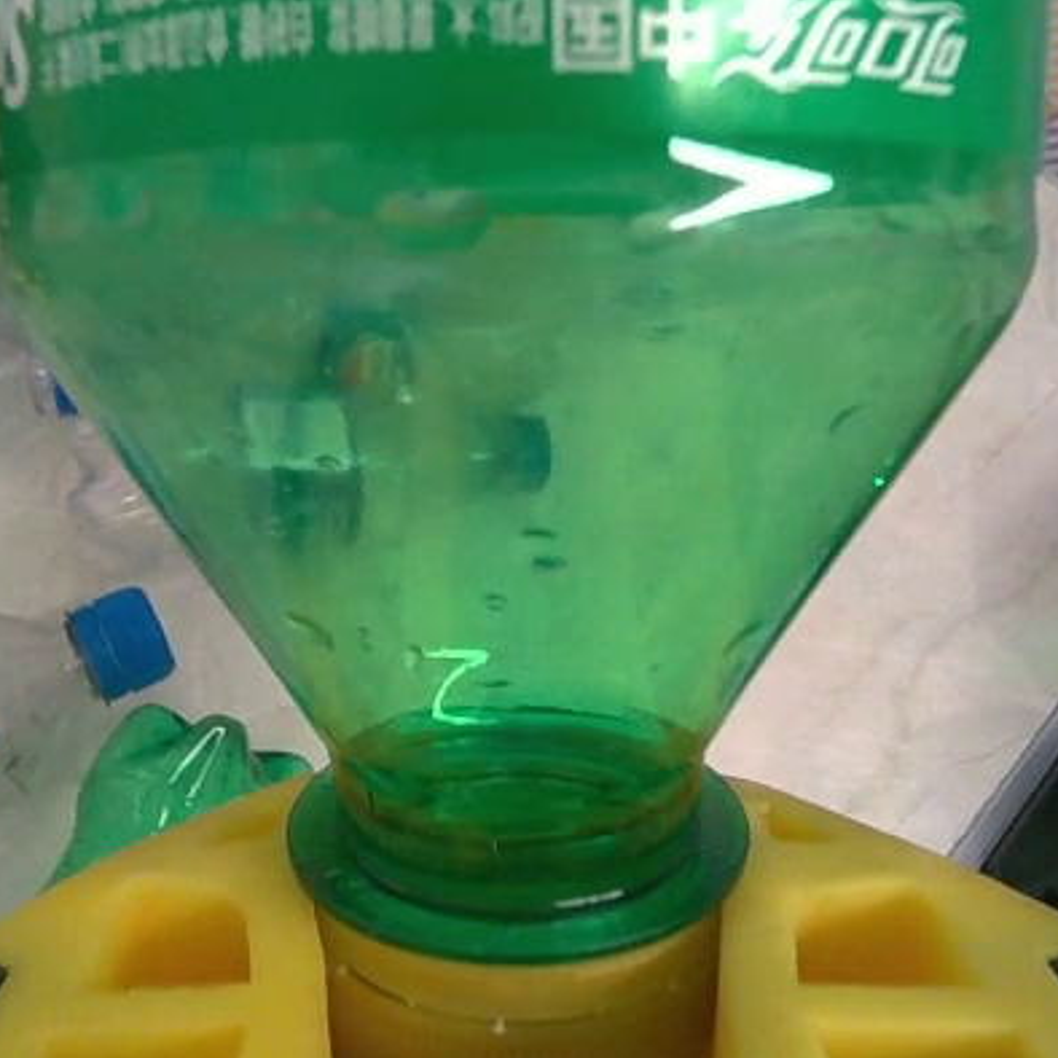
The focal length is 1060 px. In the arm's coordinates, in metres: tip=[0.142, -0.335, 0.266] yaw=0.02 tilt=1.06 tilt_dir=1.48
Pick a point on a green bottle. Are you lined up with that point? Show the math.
Green bottle: pixel (519, 232)
Spot straight below the gripper: (522, 851)
Gap right in the picture ~ -0.012 m
Gap up in the picture ~ 0.013 m
Picture right, in the arm's axes = (cos(yaw), sin(yaw)) = (cos(0.02), sin(0.02)) = (1.000, 0.020)
Picture up, in the arm's axes = (-sin(yaw), cos(yaw)) = (-0.020, 1.000)
Move = gap right * picture right + gap up * picture up = -0.012 * (1.000, 0.020) + 0.013 * (-0.020, 1.000) = (-0.012, 0.013) m
Goal = tip + move = (0.142, -0.335) + (-0.012, 0.013) = (0.130, -0.322) m
Length of the move = sqrt((-0.012)**2 + 0.013**2) = 0.018 m
Lined up (within 0.02 m)? 0.018 < 0.02, so yes
